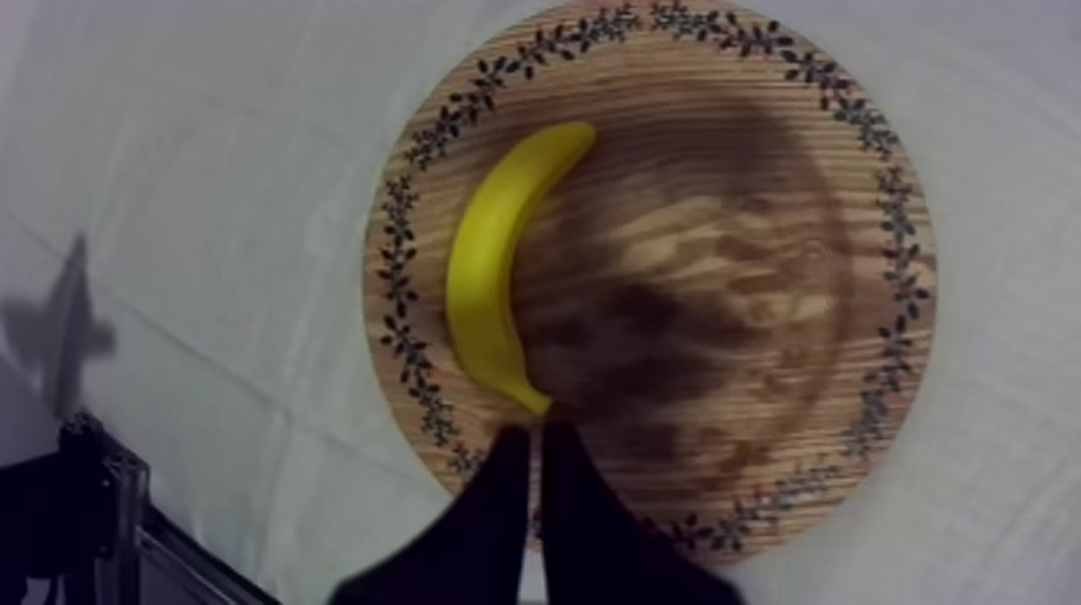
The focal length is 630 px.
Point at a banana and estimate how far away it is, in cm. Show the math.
Position in the image: (546, 153)
Endpoints: (490, 386), (533, 134)
Span in pixels = sqrt((533 - 490)^2 + (386 - 134)^2) = 256 px
True span: about 12.7 cm
Depth = focal length * true span / span in pixels = 630 * 12.7 / 256 = 31.3 cm
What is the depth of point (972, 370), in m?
0.285
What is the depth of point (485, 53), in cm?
32.3
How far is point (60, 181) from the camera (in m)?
0.414
